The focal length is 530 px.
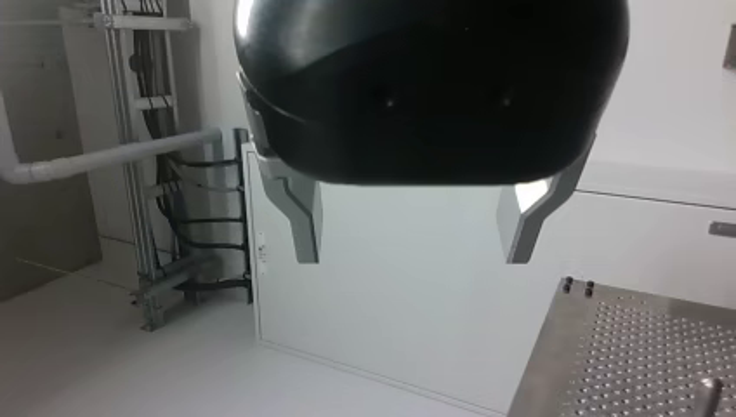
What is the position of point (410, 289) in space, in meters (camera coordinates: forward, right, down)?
(1.491, 0.103, 0.182)

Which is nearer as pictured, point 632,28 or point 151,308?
point 632,28

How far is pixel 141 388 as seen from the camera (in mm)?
1605

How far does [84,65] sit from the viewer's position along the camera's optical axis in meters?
2.06

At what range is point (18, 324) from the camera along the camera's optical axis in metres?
1.96

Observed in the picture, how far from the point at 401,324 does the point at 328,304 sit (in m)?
0.25

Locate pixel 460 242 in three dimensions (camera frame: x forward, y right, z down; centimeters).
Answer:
(137.5, 22.6, 4.5)

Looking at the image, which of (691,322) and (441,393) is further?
(441,393)

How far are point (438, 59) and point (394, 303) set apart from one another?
1.48m

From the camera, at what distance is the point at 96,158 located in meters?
1.52

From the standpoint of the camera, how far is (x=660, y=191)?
115.3 centimetres

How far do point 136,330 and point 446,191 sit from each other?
1.28m

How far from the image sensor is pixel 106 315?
2024 millimetres

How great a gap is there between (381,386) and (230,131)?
40.22 inches

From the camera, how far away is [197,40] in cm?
182.7

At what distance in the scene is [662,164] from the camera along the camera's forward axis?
4.341 feet

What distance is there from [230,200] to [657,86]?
4.665ft

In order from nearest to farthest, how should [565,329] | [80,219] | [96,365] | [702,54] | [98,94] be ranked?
[565,329] → [702,54] → [96,365] → [98,94] → [80,219]

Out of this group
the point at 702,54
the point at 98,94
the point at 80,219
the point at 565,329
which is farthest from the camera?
the point at 80,219

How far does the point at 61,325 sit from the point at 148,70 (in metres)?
0.99

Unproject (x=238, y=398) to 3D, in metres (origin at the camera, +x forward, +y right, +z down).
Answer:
(1.559, -0.399, 0.512)

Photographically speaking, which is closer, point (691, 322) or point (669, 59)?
point (691, 322)

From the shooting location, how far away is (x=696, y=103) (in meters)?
1.25
